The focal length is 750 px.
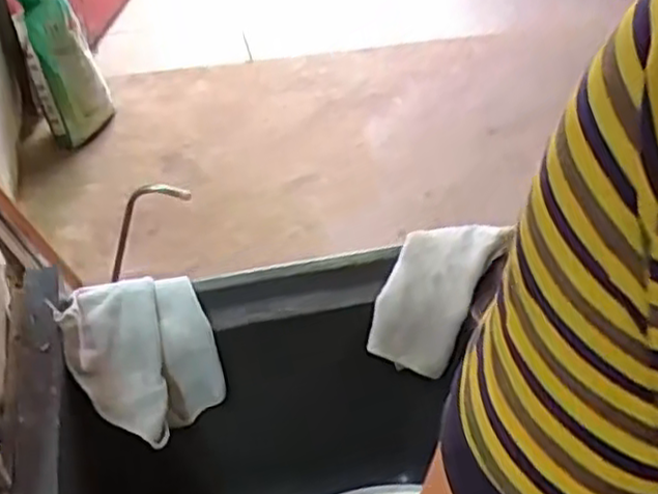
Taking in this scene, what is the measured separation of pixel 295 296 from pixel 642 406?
0.453 metres

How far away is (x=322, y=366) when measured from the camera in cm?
72.8

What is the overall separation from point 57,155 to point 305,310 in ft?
4.848

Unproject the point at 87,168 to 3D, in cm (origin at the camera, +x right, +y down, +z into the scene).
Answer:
(-62.5, -20.2, 191.1)

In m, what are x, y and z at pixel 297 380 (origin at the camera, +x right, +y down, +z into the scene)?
(-0.030, 0.129, 0.725)

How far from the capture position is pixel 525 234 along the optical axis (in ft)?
0.857

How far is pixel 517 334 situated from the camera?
274 millimetres

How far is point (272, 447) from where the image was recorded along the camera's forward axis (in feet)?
2.467

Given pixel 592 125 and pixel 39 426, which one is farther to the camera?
pixel 39 426

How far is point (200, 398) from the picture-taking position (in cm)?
66.9

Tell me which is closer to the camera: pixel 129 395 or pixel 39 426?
pixel 39 426

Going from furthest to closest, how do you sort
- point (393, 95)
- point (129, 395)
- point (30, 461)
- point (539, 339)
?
point (393, 95), point (129, 395), point (30, 461), point (539, 339)

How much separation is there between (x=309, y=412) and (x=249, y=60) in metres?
1.489

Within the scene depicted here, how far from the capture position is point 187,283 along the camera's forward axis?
66.1 centimetres

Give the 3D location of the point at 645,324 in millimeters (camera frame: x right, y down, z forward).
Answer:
(97, 24, 235)

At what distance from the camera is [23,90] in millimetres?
1785

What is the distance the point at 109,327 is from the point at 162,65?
4.381ft

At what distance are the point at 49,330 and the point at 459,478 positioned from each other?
0.378 meters

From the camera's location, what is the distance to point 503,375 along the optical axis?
0.284m

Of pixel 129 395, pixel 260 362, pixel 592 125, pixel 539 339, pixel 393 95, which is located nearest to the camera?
pixel 592 125

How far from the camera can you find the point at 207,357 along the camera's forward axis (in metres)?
0.658

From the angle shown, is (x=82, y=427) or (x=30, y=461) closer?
(x=30, y=461)

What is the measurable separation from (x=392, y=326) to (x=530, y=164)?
159.2cm
